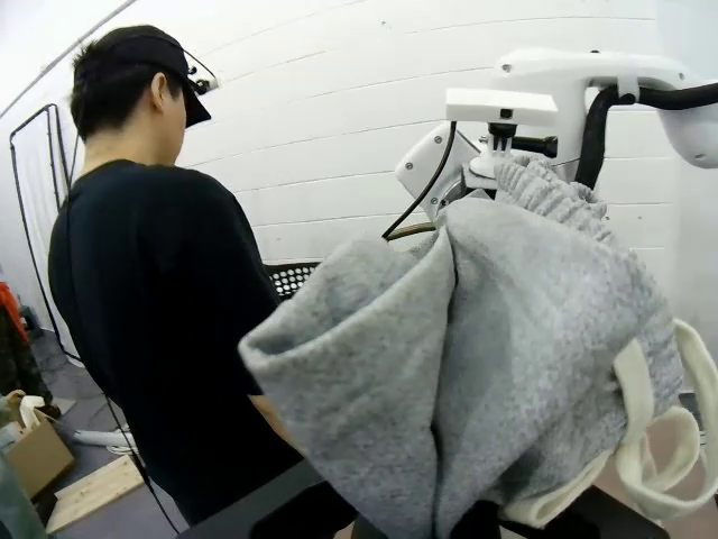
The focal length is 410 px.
<question>How much distance separates the camera from the point at (350, 229) in meters?</question>
<answer>1.77 m</answer>
<question>How much distance separates the camera from the point at (637, 209) in meters?</question>
<answer>1.37 m</answer>
<question>How much distance separates the camera from the point at (309, 234) in meters?</question>
<answer>1.85 m</answer>
